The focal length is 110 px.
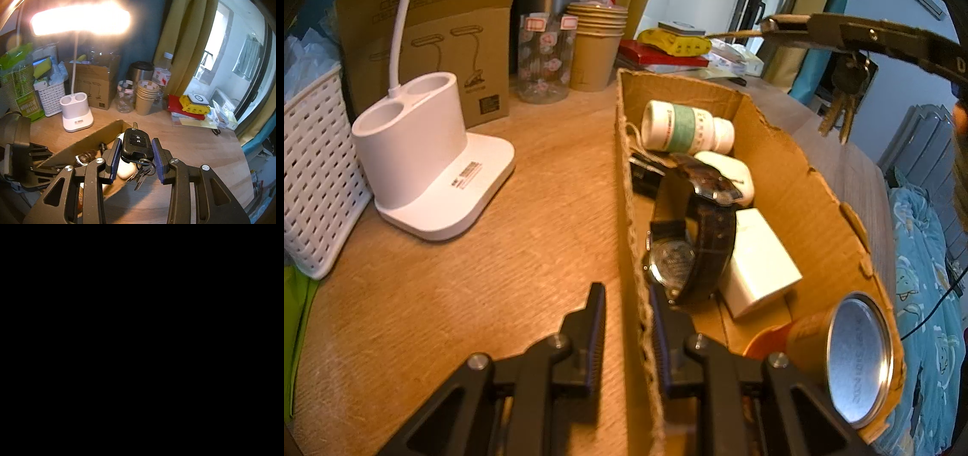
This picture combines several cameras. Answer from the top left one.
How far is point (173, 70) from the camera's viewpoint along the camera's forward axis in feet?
1.280

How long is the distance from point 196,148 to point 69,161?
385mm

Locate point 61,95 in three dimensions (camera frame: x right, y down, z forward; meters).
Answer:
(-0.253, -0.059, 0.290)

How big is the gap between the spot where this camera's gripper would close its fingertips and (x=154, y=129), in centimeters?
23.7

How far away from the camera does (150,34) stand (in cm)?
29.7

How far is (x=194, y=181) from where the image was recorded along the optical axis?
6.2 cm

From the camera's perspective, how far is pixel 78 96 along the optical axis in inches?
11.96

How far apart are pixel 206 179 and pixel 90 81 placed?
358 mm

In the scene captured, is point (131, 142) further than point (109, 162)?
Yes

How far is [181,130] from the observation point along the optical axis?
371mm

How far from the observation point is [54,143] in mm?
235

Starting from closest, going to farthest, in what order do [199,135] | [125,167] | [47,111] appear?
[125,167] < [47,111] < [199,135]

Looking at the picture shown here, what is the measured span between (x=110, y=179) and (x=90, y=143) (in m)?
0.188

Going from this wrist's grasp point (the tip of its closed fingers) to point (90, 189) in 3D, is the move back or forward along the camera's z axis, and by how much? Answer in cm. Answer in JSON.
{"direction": "back", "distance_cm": 8.1}

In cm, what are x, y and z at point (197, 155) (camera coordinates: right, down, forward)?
(20.5, 14.4, 29.4)

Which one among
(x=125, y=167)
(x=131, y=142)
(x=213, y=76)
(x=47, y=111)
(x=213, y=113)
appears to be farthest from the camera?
(x=213, y=76)

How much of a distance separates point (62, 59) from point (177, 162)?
1.804 feet

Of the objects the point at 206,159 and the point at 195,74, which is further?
the point at 195,74

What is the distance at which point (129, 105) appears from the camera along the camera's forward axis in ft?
1.211

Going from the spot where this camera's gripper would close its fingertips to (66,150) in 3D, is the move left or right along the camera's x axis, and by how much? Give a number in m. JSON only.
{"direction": "left", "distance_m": 0.148}

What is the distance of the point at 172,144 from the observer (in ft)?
1.044

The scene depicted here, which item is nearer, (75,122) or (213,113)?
(75,122)

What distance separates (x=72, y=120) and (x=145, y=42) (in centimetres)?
36.5

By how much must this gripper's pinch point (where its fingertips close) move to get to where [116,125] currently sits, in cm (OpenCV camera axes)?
(-5.1, -0.4, 14.2)

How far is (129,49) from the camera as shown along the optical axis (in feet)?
1.085

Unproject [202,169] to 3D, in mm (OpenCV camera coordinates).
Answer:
(51, 44, 61)

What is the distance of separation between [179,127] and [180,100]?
0.415 feet
